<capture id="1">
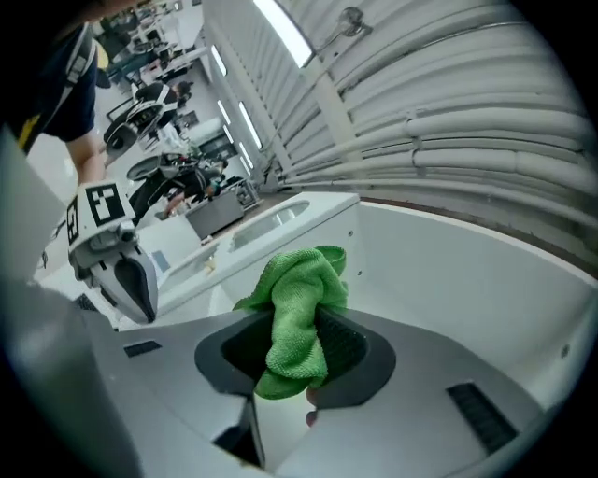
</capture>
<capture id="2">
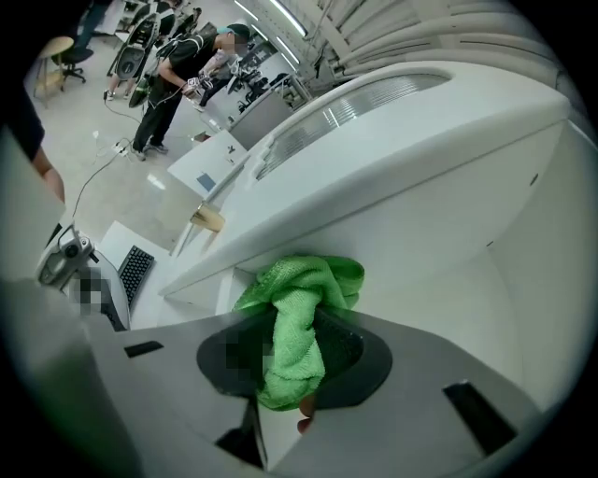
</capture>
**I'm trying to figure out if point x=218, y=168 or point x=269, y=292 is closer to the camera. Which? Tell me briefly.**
Point x=269, y=292.

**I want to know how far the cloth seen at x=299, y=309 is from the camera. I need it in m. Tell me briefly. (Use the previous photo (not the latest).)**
0.09 m or so.

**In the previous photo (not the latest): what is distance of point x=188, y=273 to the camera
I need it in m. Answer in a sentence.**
That's 0.33 m.

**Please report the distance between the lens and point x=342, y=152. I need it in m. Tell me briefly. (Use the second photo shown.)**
Depth: 0.06 m.

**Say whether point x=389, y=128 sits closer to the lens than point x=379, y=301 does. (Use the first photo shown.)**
No.

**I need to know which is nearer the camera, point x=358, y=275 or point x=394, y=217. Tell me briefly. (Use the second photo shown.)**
Looks like point x=394, y=217.

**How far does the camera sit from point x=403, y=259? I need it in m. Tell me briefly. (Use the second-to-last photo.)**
Maybe 0.24 m.

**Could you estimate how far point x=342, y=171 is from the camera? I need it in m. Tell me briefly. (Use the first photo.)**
1.15 m or so.

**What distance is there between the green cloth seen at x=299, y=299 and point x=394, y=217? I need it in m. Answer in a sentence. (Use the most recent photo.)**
It comes to 0.07 m.

